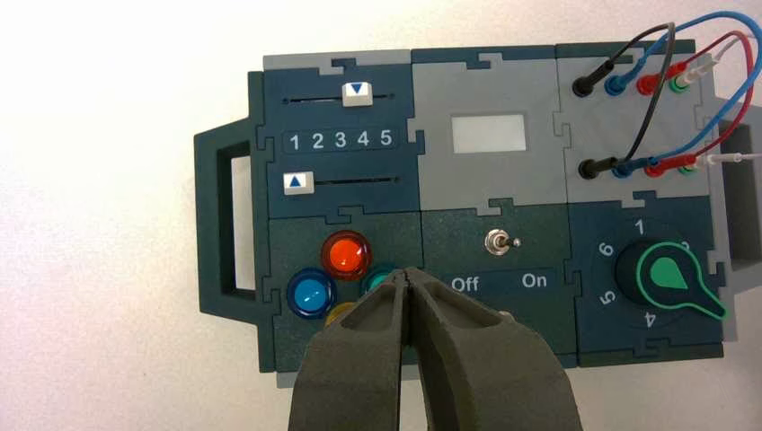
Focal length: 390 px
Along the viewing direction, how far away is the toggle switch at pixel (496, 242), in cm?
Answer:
25.6 cm
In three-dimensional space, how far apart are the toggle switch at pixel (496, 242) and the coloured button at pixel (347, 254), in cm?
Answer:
9.8 cm
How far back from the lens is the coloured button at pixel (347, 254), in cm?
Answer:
24.4 cm
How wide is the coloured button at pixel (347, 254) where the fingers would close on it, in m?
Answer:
0.032 m
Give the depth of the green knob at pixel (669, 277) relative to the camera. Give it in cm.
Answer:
23.7 cm
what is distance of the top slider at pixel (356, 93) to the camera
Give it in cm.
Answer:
24.6 cm
